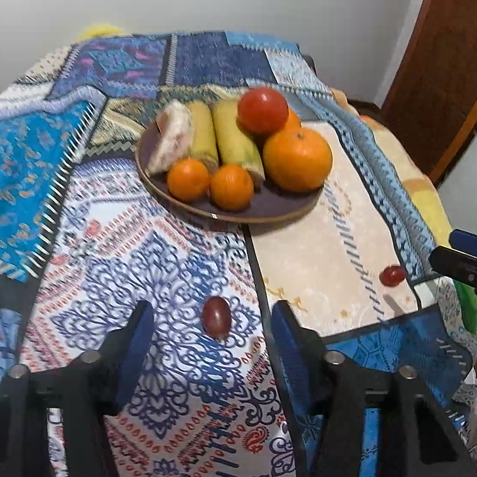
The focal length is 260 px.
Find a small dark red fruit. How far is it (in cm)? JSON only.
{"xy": [216, 317], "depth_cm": 16.1}
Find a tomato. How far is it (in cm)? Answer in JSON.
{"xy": [261, 109], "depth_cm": 21.0}
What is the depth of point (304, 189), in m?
0.227
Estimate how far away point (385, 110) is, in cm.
166.7
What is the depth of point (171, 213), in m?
0.220
